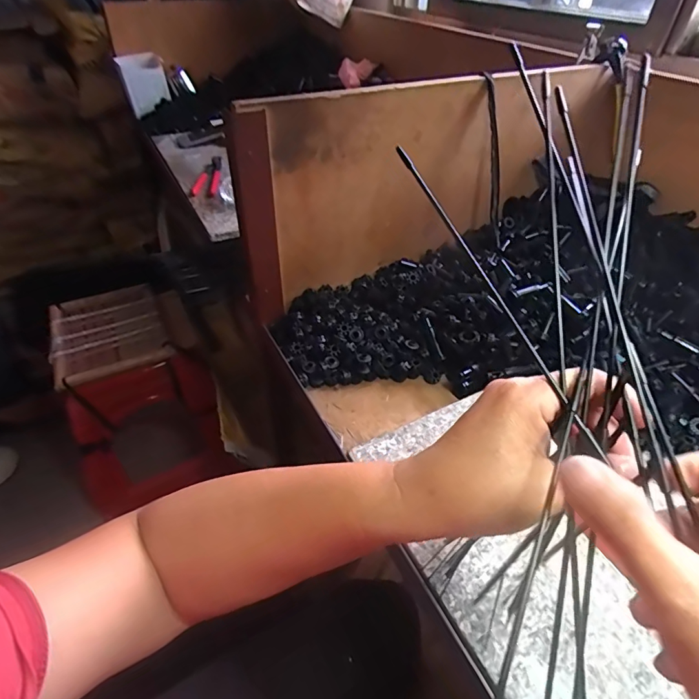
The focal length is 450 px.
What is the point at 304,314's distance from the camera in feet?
2.03

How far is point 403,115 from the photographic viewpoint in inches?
21.48

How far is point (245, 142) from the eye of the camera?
48.2 cm

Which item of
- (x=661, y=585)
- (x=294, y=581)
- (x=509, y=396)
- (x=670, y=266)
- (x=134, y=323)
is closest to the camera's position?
(x=661, y=585)

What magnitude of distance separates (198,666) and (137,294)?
944 millimetres

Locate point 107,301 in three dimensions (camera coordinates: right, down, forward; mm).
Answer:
(-618, -123, 1143)

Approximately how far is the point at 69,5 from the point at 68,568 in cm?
239.6

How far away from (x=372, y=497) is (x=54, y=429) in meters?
1.43

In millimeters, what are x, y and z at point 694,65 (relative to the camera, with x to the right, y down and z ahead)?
(562, -462, 728)

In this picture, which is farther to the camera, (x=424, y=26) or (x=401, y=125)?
(x=424, y=26)

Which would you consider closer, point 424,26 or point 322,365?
point 322,365

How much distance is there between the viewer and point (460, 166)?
0.66 meters

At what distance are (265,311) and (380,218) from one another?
20.8cm

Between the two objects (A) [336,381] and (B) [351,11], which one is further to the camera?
(B) [351,11]

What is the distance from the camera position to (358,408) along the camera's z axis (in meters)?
0.55

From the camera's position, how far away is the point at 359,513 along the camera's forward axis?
234 millimetres

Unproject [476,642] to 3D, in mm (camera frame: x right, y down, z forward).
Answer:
(98, 225, 344)

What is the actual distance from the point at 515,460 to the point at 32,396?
134.2 centimetres

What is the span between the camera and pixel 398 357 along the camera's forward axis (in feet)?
1.93

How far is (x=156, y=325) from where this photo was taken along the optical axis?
108.0 centimetres

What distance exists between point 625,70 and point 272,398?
863 mm

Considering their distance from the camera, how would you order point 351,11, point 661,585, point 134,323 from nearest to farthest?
1. point 661,585
2. point 134,323
3. point 351,11

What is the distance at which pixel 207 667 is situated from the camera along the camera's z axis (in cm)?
47.5
